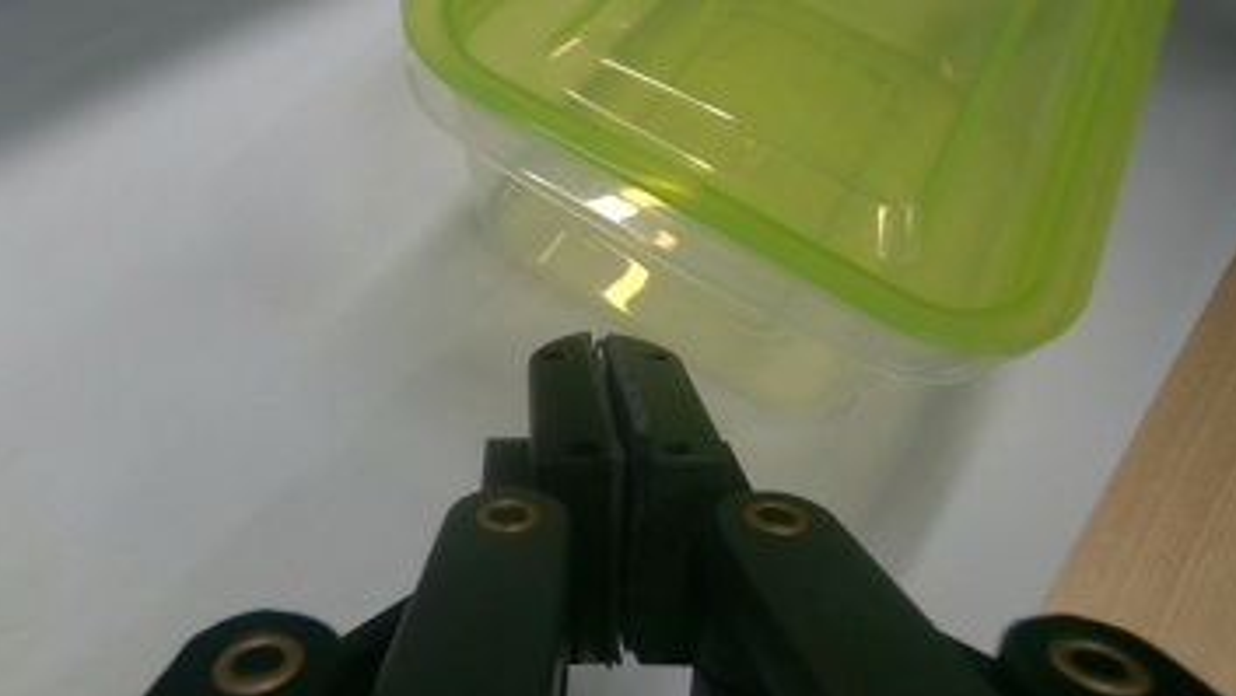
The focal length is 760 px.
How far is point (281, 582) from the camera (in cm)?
12.5
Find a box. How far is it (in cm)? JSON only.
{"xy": [800, 176], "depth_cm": 18.4}
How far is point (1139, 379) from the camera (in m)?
0.174
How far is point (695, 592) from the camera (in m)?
0.084
